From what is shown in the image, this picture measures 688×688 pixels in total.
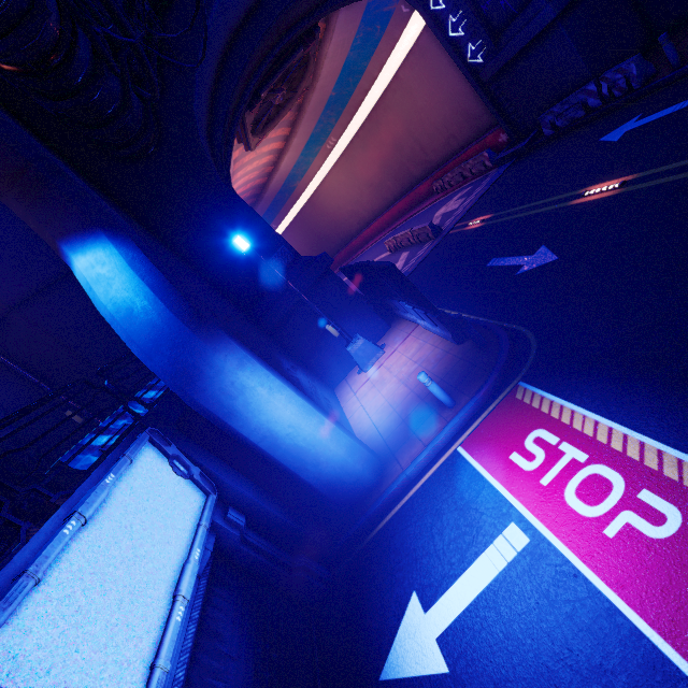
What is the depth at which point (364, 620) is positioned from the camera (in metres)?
5.77

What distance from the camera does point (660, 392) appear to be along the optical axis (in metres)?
4.72

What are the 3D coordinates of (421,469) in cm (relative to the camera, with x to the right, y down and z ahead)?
(163, 262, 719)

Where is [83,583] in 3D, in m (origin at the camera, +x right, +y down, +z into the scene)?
(-2.40, 2.21, 3.17)

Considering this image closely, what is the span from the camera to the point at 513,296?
9.08m

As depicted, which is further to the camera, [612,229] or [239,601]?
[612,229]

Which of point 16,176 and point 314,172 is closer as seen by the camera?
point 16,176

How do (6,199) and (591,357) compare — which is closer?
(591,357)

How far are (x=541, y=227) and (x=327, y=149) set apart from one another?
83.5ft

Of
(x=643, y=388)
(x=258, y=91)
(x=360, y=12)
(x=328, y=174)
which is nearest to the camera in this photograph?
(x=643, y=388)

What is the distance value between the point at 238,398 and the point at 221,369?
2.14 feet

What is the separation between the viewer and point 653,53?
12.8 meters

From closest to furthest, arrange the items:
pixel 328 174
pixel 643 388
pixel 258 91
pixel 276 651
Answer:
pixel 643 388
pixel 276 651
pixel 258 91
pixel 328 174

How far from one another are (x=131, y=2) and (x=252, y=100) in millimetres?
8664

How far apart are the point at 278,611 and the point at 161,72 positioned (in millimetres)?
15173

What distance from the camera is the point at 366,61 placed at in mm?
21469

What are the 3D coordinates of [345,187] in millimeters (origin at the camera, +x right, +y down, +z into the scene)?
(157, -15218, 33469)

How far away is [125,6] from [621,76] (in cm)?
1558

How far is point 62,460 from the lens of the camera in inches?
215

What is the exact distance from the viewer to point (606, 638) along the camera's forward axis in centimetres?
351

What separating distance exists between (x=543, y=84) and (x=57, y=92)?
1756cm

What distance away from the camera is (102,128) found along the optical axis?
9.02 m

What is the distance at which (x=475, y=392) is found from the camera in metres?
7.29
